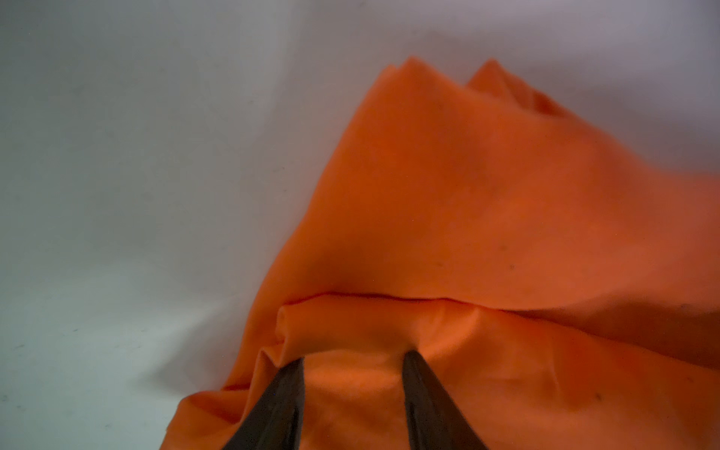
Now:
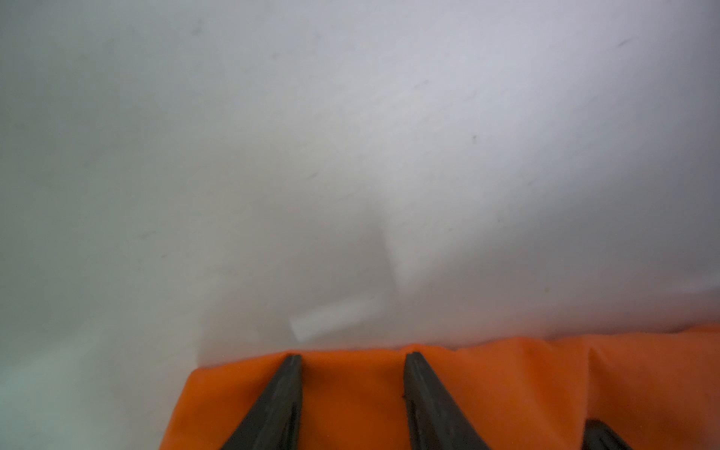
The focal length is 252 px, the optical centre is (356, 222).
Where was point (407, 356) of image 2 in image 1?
on the gripper
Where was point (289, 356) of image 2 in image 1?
moved
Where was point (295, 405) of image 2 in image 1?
on the gripper
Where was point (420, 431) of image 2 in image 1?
on the gripper
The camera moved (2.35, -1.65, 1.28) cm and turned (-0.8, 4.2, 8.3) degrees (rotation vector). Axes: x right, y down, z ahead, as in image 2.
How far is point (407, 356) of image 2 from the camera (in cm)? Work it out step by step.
In image 1: it moves with the camera, so can't triangulate
Estimated depth ≈ 9.1 cm
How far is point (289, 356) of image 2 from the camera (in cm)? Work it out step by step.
In image 1: it moved, so can't triangulate
Estimated depth ≈ 9.0 cm
